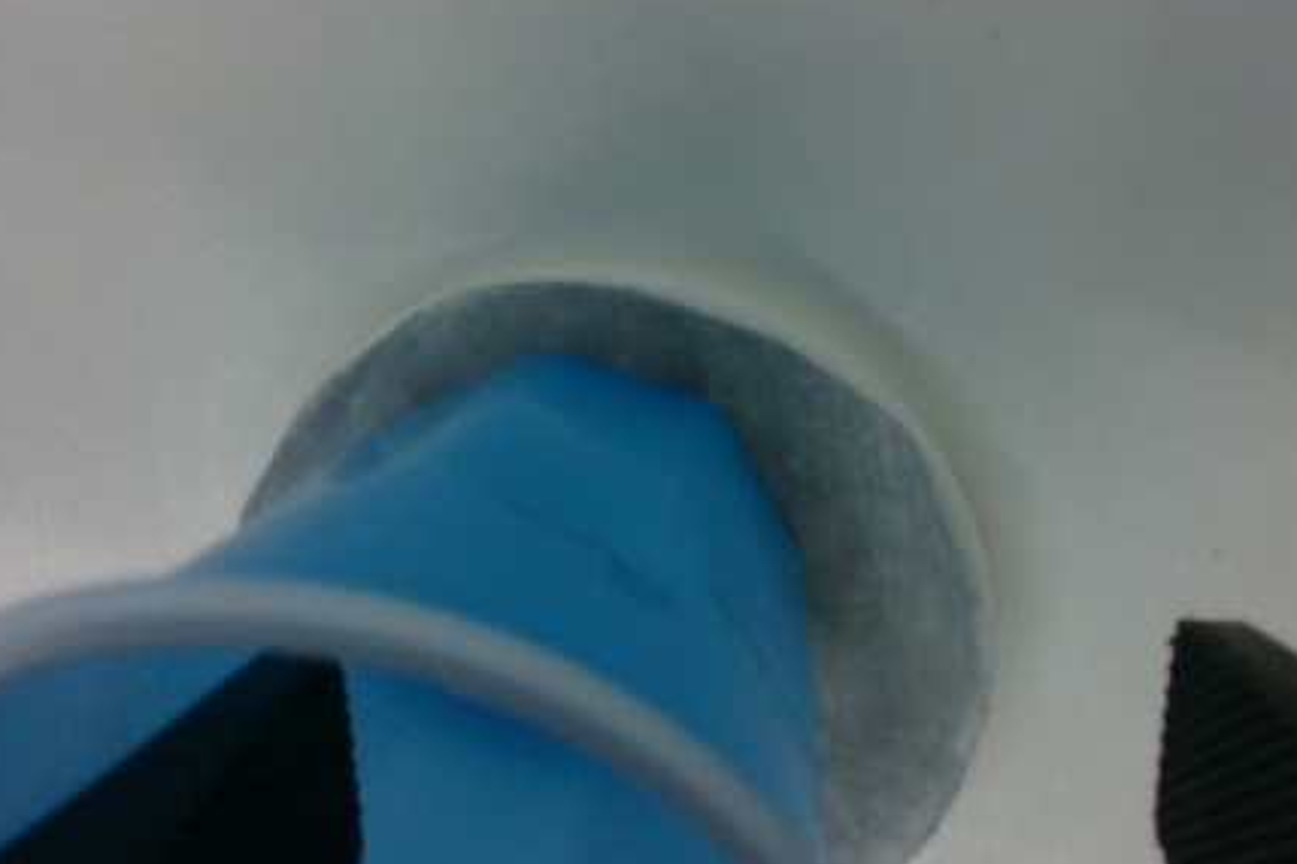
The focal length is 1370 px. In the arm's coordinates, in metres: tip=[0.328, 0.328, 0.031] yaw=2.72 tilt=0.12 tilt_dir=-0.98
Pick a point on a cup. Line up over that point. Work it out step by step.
Cup: at (574, 553)
Going straight down, the gripper lands at: (790, 647)
Gap right in the image ~ -0.021 m
Gap up in the image ~ 0.011 m
Image right, in the arm's axes = (cos(yaw), sin(yaw)) = (cos(2.72), sin(2.72)) = (-0.912, 0.409)
Image up, in the arm's axes = (-sin(yaw), cos(yaw)) = (-0.409, -0.912)
Move = gap right * image right + gap up * image up = -0.021 * (-0.912, 0.409) + 0.011 * (-0.409, -0.912) = (0.015, -0.019) m
Goal = tip + move = (0.328, 0.328) + (0.015, -0.019) = (0.343, 0.309) m
Distance to move = sqrt(0.015**2 + (-0.019)**2) = 0.024 m
Already lined up (within 0.02 m)? 0.024 >= 0.02, so no
